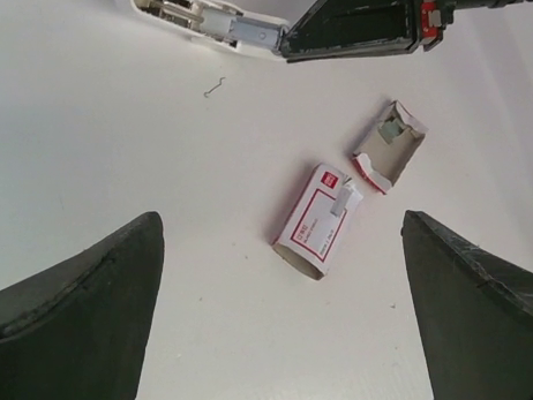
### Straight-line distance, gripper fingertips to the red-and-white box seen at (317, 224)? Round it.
16 centimeters

